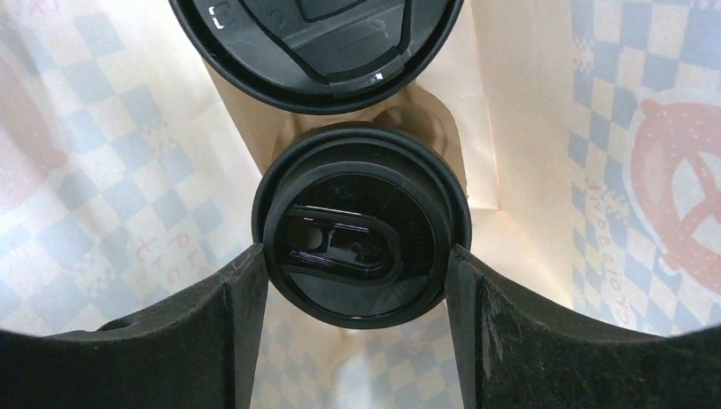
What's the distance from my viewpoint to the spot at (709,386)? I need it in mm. 38 mm
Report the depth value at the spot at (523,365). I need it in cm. 7.3 cm
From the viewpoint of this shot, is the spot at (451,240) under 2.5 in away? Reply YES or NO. NO
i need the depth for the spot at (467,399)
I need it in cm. 11.3 cm
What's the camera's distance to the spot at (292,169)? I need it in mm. 143 mm
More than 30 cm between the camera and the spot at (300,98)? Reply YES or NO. NO
